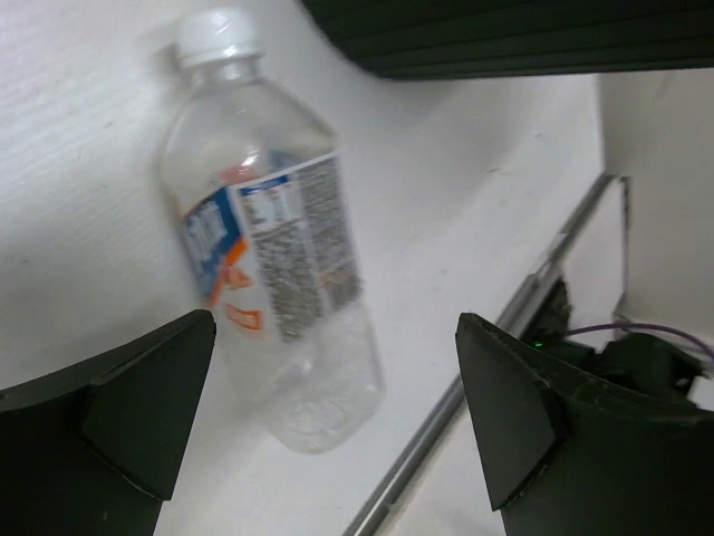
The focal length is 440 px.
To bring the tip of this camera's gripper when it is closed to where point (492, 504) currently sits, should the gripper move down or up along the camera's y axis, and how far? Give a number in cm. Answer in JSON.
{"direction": "down", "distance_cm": 4.4}

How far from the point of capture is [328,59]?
0.242m

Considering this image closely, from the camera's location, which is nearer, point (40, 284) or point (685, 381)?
point (40, 284)

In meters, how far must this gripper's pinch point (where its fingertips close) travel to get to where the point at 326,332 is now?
0.045

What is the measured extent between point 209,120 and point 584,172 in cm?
49.9

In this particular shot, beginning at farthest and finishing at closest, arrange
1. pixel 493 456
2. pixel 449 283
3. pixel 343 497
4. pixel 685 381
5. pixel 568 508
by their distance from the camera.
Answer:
pixel 685 381 → pixel 449 283 → pixel 343 497 → pixel 493 456 → pixel 568 508

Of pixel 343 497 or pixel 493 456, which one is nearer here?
pixel 493 456

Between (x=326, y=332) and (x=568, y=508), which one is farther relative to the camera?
(x=326, y=332)

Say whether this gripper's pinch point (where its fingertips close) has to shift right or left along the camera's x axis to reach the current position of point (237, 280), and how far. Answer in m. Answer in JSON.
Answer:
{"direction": "left", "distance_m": 0.039}

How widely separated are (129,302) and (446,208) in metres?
0.240

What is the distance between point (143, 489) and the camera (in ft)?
0.335

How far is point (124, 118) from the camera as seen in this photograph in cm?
17.8

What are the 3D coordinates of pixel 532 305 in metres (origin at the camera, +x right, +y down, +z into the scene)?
(0.208, 0.037, 0.494)

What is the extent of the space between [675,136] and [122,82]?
0.637 meters

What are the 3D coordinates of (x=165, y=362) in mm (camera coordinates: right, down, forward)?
(-48, 24, 114)

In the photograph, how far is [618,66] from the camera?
0.168m

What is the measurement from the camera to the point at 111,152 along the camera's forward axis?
6.97 inches

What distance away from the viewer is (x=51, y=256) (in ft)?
0.557

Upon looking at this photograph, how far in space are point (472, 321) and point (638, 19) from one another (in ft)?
0.361

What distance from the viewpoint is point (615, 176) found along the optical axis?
61.3 cm

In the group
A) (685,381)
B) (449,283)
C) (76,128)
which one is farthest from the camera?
(685,381)

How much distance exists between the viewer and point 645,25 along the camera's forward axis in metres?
0.139

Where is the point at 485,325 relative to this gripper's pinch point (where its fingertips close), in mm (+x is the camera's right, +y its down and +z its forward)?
(45, -1, -22)

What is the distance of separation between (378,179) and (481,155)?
0.126 meters

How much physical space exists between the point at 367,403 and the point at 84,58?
194 millimetres

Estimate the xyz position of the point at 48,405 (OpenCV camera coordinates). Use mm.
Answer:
(-50, 22, 72)

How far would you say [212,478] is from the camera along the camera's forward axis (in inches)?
9.55
